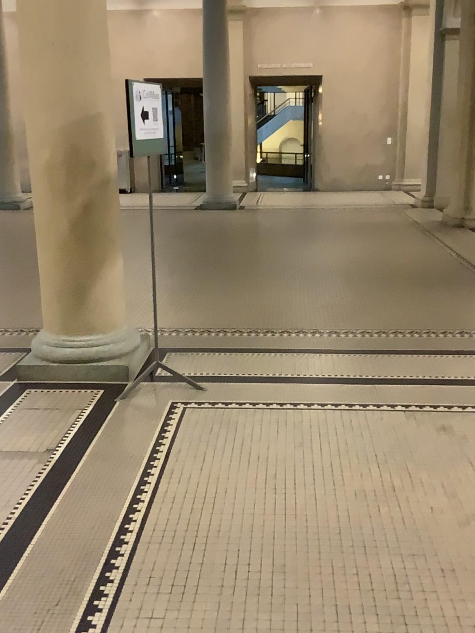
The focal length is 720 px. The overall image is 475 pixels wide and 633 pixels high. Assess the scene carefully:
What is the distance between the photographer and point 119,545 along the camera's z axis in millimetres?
2810

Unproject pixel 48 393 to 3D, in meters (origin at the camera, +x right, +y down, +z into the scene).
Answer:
(-1.13, 0.46, 4.36)

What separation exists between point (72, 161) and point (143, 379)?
1.40 metres

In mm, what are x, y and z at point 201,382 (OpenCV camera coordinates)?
(-220, 405, 4428)

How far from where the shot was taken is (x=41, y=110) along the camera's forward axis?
4261mm

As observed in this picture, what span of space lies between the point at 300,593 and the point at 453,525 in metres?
0.76

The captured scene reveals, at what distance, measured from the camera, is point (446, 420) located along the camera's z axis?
12.7 ft

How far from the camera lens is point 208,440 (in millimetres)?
3702

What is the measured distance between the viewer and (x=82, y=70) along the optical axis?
169 inches

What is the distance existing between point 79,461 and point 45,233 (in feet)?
5.17

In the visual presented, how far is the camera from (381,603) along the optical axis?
96.0 inches

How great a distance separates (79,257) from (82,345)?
58cm

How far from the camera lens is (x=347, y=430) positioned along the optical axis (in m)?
3.80

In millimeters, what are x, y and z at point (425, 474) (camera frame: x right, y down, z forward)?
(863, 724, 3303)

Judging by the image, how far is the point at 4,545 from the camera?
281 cm

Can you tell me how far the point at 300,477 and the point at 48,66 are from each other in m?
2.75

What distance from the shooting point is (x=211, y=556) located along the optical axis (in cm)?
273
